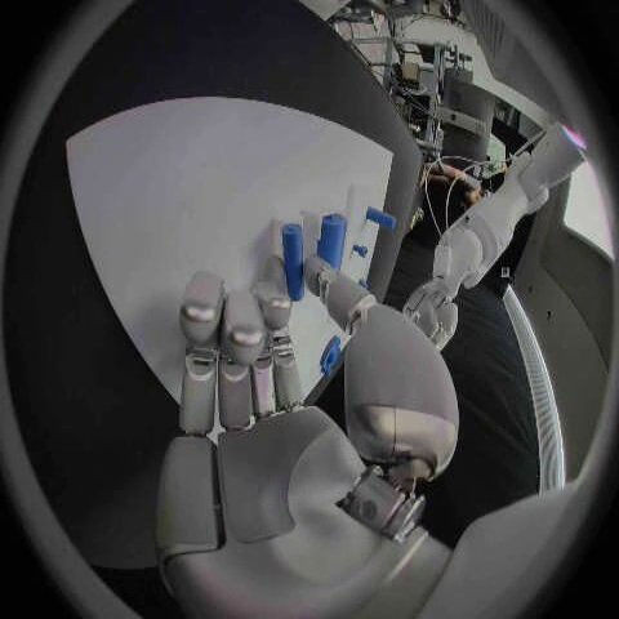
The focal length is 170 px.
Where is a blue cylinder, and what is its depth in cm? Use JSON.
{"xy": [334, 226], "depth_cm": 13.7}
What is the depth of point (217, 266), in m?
0.102
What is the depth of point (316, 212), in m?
0.155
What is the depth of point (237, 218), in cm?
10.0
